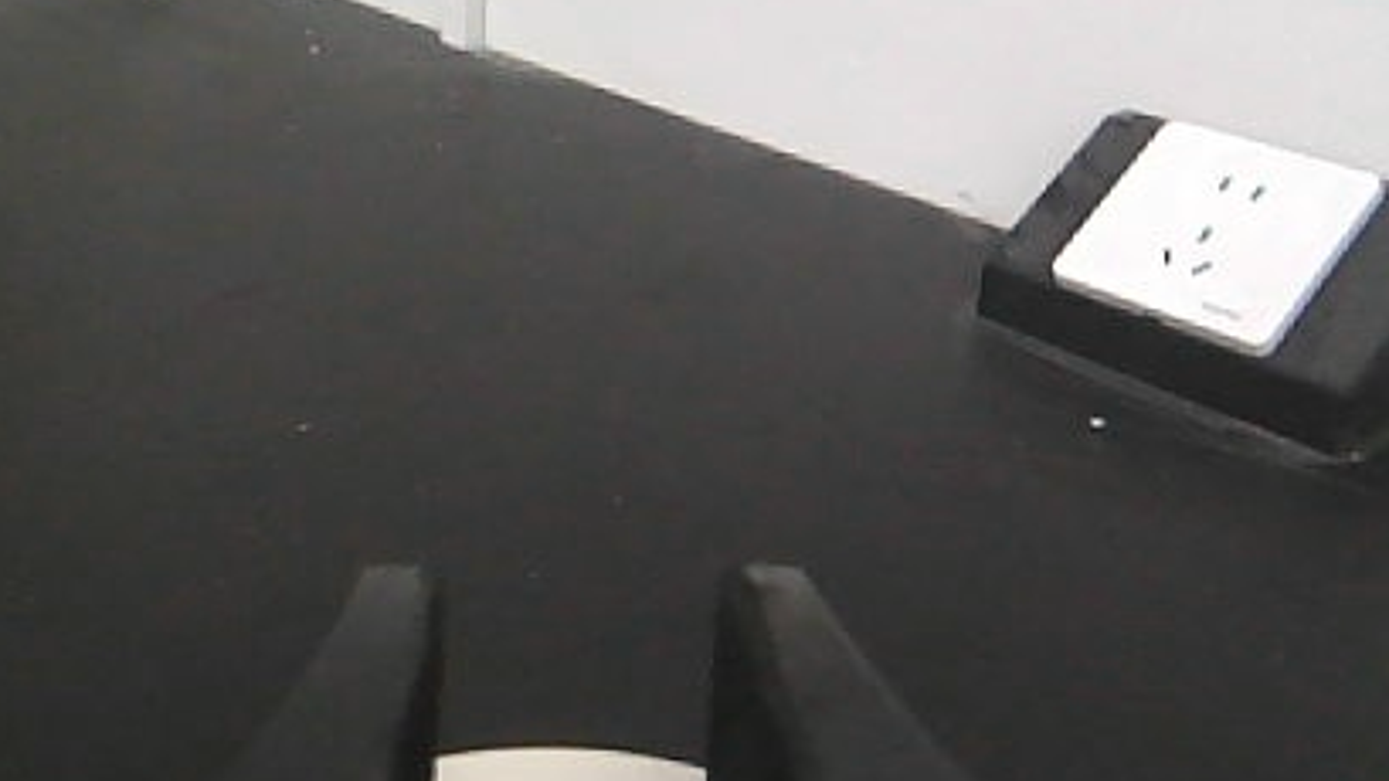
Question: With the gripper camera view in mind, would the wall socket be wider than 1.6 inches?
Answer: yes

Question: which way would the wall socket have to go, left or right, to be in the middle of the frame horizontally?
Answer: left

